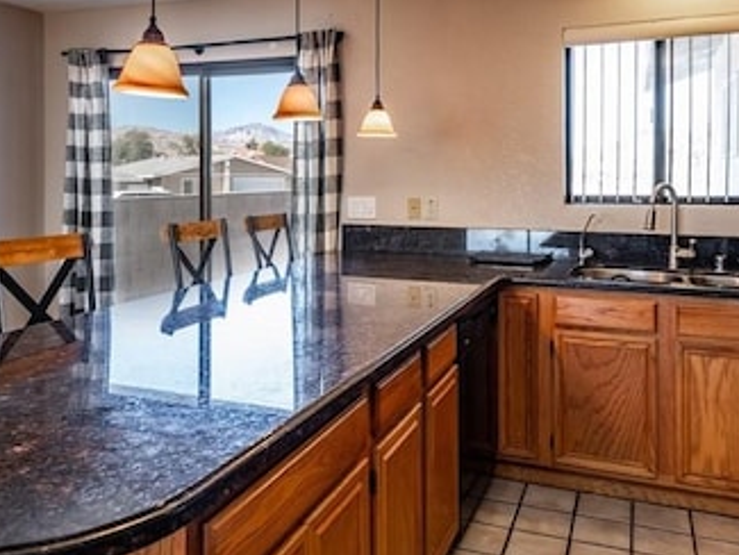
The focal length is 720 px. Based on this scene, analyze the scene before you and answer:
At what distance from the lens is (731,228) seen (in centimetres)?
329

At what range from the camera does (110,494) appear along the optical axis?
0.91m

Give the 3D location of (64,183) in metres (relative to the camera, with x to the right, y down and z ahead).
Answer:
(-1.92, -0.60, 4.40)

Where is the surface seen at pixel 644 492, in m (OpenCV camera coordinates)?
(1.09, 0.85, 3.05)

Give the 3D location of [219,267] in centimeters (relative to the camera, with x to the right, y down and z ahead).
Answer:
(-94, -7, 446)

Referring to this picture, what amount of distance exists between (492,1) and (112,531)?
327 cm

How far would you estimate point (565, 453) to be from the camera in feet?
10.1

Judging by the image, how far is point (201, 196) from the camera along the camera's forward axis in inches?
173

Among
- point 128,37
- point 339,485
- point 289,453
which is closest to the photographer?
point 289,453

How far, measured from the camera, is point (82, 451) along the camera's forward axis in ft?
3.45

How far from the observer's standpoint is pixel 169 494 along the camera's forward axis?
913mm

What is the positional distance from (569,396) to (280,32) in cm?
241

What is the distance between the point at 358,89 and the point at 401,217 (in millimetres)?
715

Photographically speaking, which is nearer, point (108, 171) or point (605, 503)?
point (605, 503)

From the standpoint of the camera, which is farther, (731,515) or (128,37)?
(128,37)

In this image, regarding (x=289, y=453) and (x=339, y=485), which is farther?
(x=339, y=485)

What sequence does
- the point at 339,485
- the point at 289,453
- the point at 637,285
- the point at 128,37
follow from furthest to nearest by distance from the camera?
the point at 128,37
the point at 637,285
the point at 339,485
the point at 289,453

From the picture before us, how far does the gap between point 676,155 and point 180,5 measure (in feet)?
9.21

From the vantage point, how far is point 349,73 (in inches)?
149

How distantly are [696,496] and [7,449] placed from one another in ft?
8.85

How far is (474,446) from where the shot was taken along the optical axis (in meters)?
2.73

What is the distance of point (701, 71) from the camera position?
333cm

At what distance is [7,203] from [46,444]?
3.77 m
